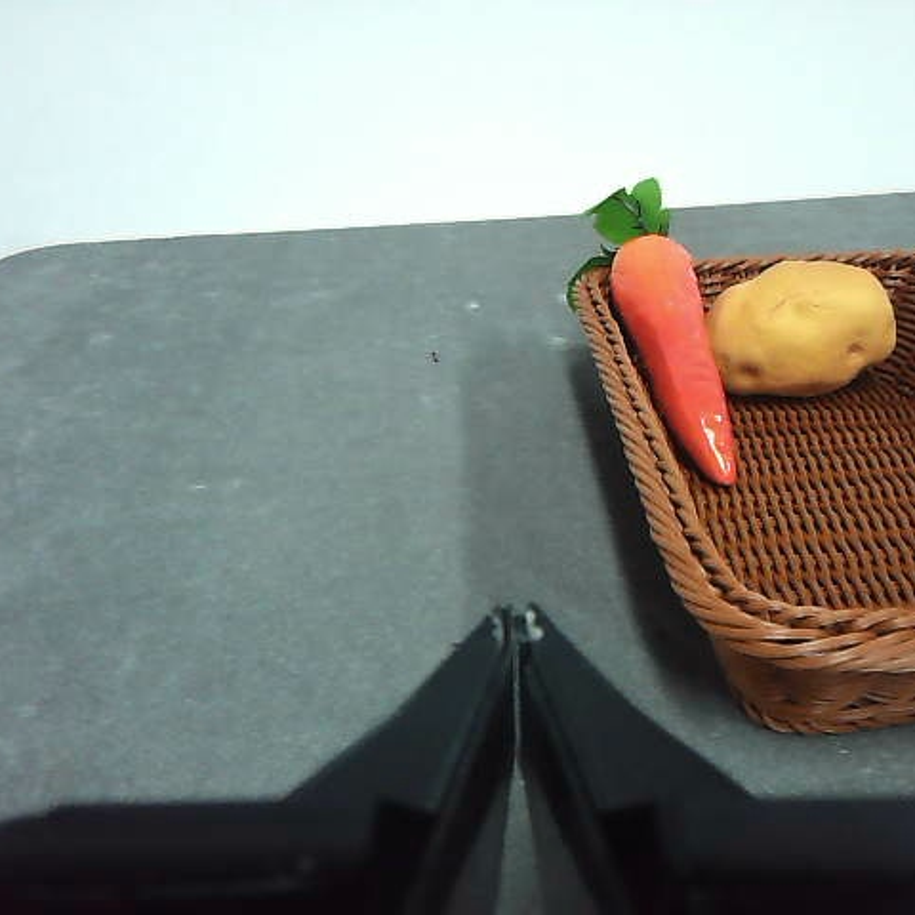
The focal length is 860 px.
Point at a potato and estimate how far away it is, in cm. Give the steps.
Position in the image: (795, 332)
Edge pixels: (710, 328), (894, 328)
Size in the image = 894 − 710 = 184 px
Physical size ≈ 8.5 cm
Depth = focal length × physical size ÷ size in the image = 860 × 8.5 ÷ 184 = 39.7 cm
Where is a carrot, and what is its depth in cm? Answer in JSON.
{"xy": [656, 294], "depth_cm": 40.3}
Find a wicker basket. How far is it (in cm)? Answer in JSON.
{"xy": [902, 563], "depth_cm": 32.2}
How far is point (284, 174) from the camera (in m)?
0.700
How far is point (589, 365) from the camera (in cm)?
49.4
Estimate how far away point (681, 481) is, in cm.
28.3
